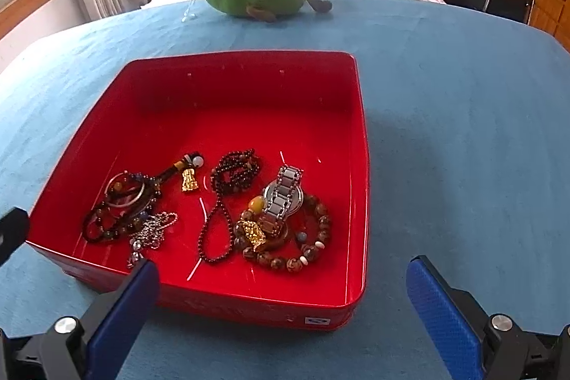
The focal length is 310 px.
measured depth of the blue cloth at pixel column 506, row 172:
255 millimetres.
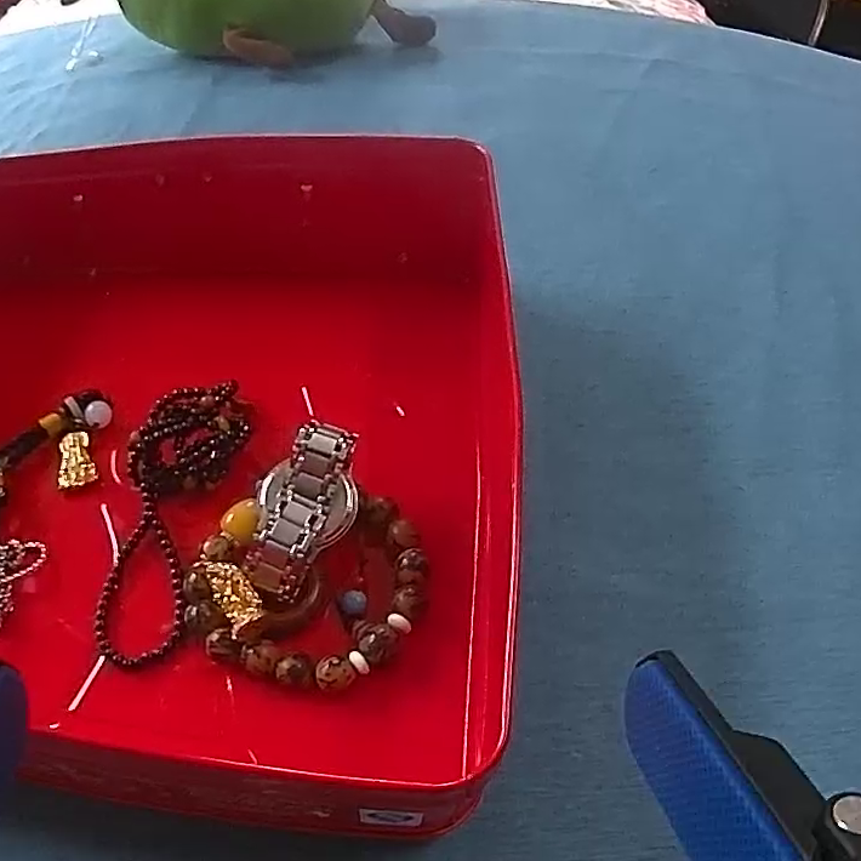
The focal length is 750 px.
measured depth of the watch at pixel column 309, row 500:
226 millimetres.
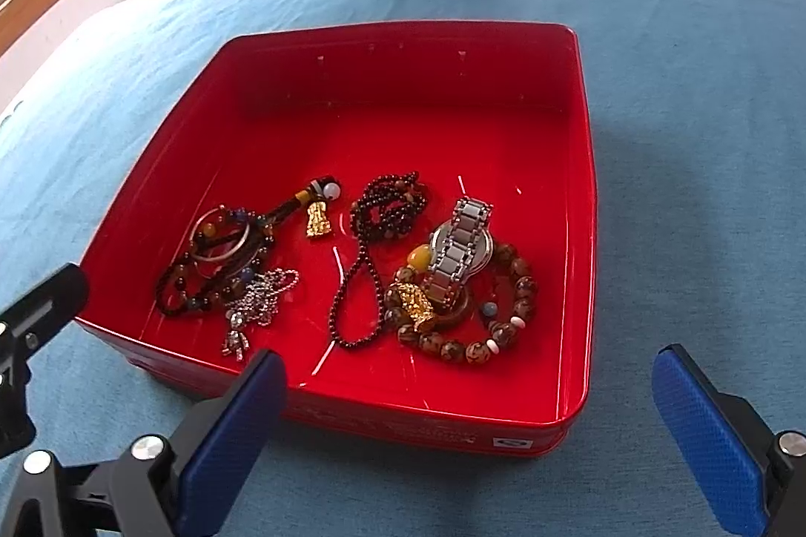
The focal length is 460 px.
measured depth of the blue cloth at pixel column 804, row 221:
241 millimetres.
